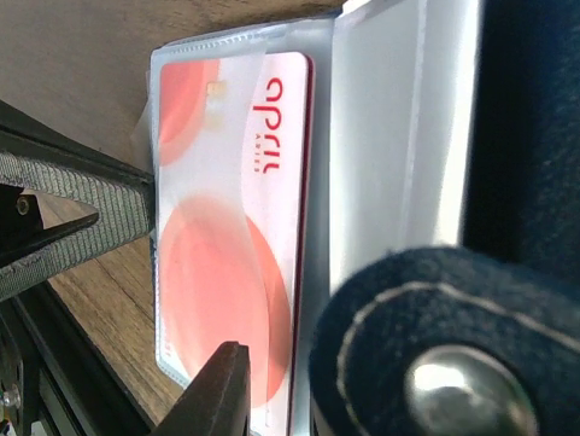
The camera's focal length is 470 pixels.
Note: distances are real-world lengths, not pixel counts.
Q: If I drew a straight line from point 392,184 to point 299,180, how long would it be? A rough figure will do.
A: 2 cm
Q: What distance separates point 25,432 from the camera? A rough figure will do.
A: 30 cm
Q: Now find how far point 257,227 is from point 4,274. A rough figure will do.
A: 9 cm
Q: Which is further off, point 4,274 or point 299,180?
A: point 4,274
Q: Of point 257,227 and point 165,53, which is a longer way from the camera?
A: point 165,53
